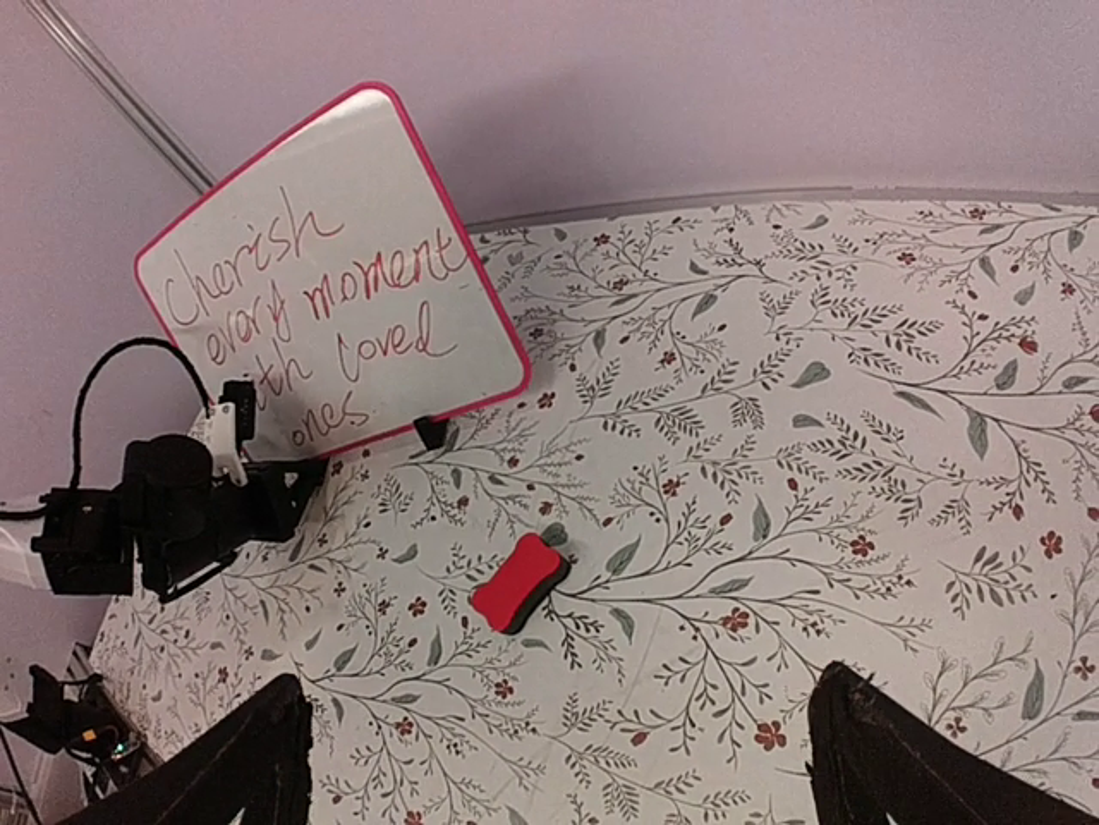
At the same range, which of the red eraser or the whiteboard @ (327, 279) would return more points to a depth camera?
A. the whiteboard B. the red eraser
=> A.
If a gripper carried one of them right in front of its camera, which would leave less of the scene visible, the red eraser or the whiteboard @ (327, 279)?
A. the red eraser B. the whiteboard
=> B.
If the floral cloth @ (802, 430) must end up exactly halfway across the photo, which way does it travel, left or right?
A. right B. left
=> B.
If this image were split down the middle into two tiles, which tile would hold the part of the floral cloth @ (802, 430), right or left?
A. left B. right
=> B.
